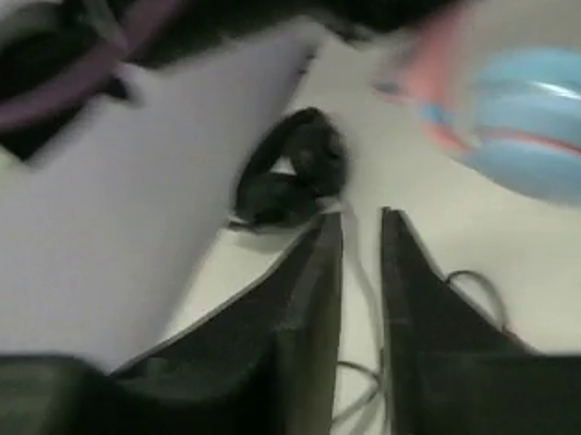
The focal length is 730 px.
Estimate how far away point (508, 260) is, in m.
0.602
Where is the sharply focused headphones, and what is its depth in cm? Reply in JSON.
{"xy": [275, 199], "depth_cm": 77.9}
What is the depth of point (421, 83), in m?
0.420
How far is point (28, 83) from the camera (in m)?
0.344
